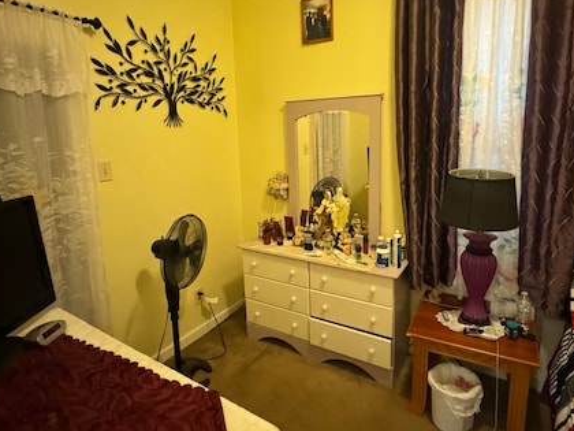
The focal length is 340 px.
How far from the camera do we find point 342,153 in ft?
7.34

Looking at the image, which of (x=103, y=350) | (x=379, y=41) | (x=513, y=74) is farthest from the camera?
(x=379, y=41)

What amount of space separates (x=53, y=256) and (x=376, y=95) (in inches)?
74.5

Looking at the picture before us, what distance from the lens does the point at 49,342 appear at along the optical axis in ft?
4.03

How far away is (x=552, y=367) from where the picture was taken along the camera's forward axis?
1.56 meters

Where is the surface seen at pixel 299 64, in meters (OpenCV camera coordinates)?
(0.10, -1.04, 2.27)

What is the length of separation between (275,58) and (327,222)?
1217 mm

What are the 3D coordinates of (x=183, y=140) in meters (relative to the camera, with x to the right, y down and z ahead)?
(-0.67, -0.51, 2.30)

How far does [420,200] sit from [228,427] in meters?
1.49

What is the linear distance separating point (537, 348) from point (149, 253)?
6.99ft

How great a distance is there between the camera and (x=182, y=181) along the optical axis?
234 centimetres

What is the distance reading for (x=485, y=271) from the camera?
160 centimetres

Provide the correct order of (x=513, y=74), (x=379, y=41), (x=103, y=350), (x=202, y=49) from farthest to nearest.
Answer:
1. (x=202, y=49)
2. (x=379, y=41)
3. (x=513, y=74)
4. (x=103, y=350)

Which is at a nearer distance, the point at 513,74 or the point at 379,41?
the point at 513,74

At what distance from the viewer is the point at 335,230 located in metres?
2.23

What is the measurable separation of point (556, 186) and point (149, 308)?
2.36m

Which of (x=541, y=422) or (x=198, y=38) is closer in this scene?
(x=541, y=422)

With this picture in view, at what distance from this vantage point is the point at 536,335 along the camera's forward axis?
163cm

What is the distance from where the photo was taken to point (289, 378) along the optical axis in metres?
2.13

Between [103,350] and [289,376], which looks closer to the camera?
[103,350]

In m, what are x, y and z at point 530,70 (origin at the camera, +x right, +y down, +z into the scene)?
(1.16, -0.69, 1.49)

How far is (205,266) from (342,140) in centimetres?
135

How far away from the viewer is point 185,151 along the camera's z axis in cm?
232
